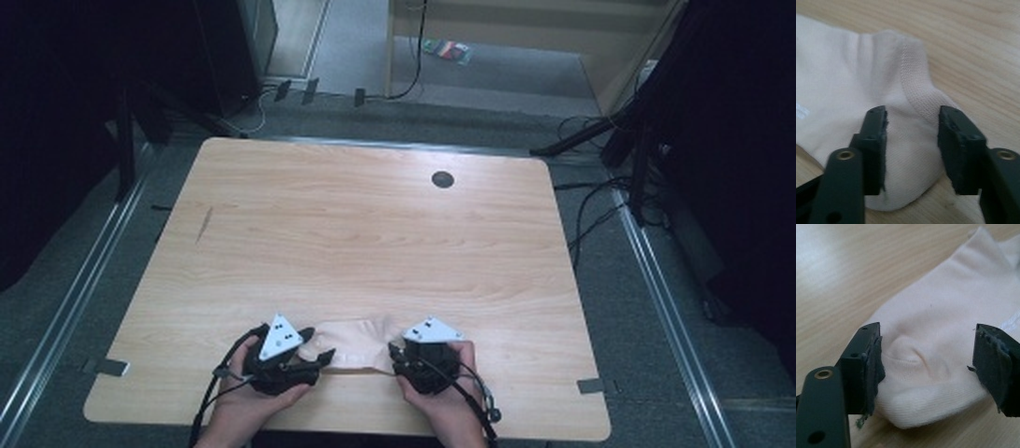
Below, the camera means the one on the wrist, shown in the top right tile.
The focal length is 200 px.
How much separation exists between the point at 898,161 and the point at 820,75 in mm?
74

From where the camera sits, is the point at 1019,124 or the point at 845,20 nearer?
the point at 1019,124

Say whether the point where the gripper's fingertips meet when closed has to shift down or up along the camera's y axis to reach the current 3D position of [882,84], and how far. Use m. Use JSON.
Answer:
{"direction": "up", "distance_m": 0.021}

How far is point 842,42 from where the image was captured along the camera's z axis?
0.447 ft

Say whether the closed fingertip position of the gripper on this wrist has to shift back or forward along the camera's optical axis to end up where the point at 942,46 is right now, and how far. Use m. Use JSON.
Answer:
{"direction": "forward", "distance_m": 0.036}

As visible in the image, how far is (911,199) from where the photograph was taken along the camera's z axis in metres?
0.090

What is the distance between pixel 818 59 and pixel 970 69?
10.2cm

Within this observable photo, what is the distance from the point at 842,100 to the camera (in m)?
0.111

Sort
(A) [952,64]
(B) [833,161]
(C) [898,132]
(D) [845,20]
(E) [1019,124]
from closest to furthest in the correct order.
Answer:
(B) [833,161] < (C) [898,132] < (E) [1019,124] < (A) [952,64] < (D) [845,20]

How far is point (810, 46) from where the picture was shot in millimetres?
136

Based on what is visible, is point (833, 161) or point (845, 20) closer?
point (833, 161)

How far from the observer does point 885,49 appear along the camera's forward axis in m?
0.107

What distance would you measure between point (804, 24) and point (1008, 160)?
16.0 centimetres

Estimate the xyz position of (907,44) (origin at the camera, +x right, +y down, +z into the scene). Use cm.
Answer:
(0.0, -3.4, 10.3)

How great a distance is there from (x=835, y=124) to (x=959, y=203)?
2.91 inches

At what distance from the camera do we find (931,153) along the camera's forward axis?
96 mm

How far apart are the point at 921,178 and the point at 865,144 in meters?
0.035

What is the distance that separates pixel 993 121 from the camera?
122 mm

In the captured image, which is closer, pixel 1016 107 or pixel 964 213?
pixel 964 213

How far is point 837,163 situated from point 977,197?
0.075 metres

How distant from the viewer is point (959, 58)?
143mm

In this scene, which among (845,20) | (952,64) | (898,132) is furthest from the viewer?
(845,20)

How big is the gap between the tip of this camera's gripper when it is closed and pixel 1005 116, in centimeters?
5.6

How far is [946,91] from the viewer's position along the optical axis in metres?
0.132

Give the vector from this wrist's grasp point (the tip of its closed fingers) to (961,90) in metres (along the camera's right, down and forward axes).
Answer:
(0.032, -0.020, 0.019)

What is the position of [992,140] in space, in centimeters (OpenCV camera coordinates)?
(4.7, 1.6, 11.7)

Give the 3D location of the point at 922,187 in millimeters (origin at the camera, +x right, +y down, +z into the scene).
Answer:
(6, 34, 92)
